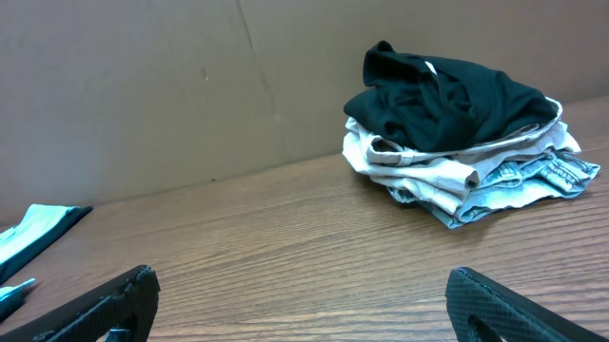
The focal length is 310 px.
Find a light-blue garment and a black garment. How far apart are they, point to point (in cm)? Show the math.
Light-blue garment: at (553, 176), depth ≈ 34.4 cm
Black garment: at (449, 110), depth ≈ 34.0 cm
Offset in the image plane ≈ 14.0 cm
Depth offset = 34.4 − 34.0 = 0.4 cm
Distance = √(offset in the image plane² + depth offset²) = √(14.0² + 0.4²) = 14.0 cm
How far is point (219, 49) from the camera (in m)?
0.532
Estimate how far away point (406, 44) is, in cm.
51.7
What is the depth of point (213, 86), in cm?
56.9
